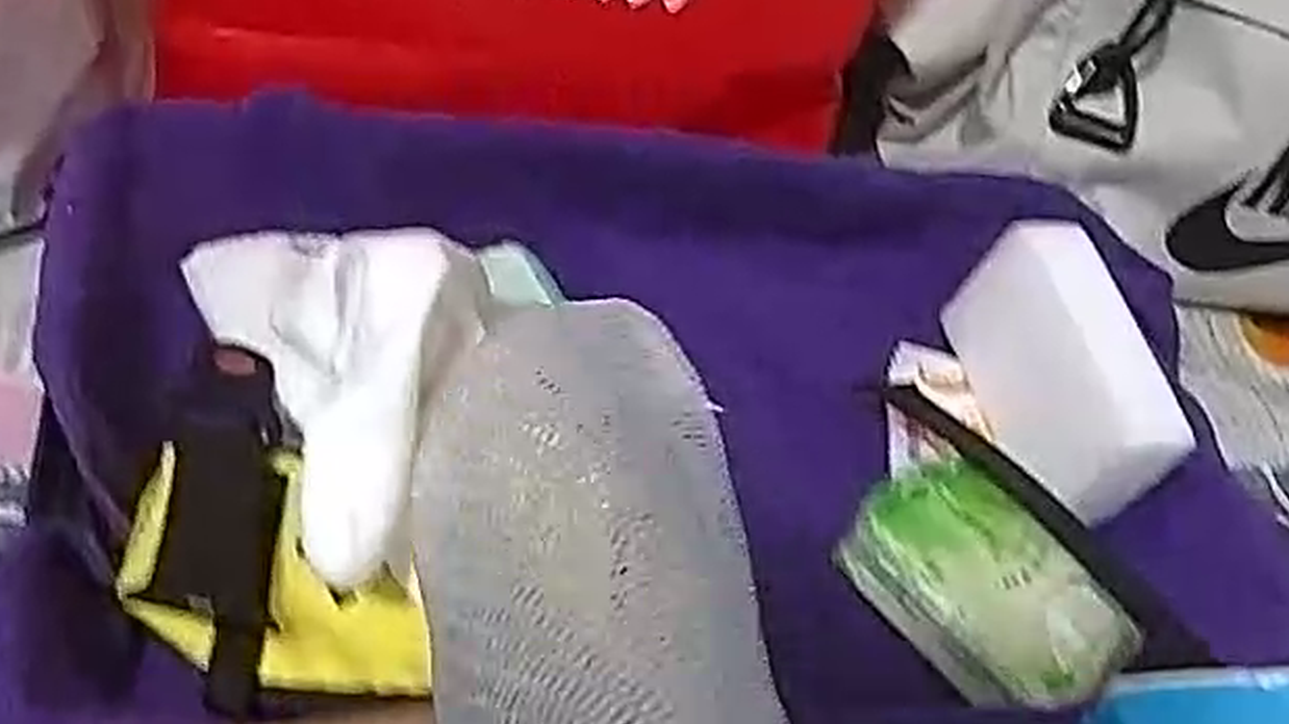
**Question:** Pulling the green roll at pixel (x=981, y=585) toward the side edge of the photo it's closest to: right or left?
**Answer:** right

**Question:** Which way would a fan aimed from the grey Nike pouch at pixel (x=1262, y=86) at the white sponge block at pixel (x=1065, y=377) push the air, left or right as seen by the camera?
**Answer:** left

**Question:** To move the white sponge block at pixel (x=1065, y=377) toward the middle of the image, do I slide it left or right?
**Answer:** left

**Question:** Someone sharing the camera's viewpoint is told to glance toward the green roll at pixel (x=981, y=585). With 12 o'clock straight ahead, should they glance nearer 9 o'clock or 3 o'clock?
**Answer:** 3 o'clock

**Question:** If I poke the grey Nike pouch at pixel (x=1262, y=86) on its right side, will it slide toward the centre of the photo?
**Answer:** yes

